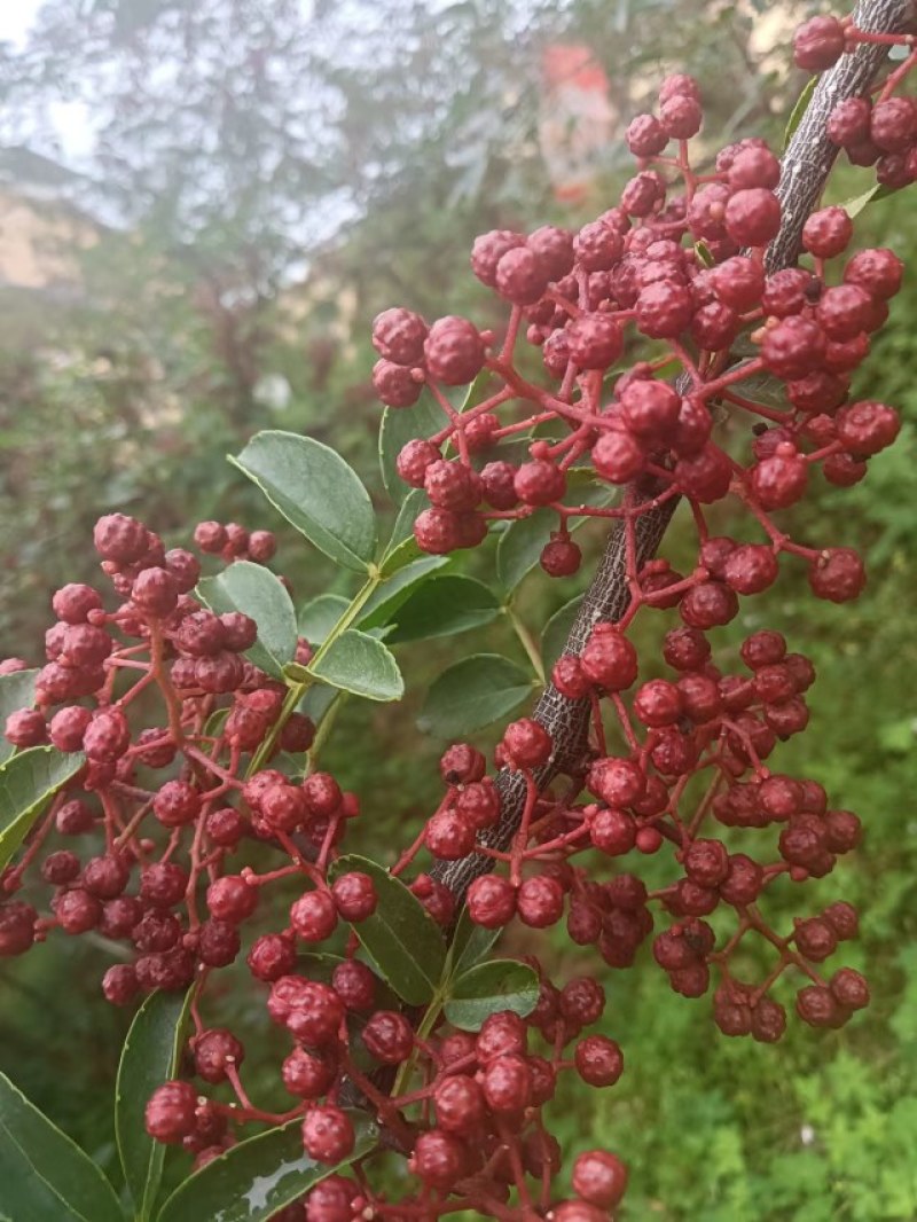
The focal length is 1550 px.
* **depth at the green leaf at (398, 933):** 0.233 m
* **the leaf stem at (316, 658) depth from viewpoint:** 0.243 m
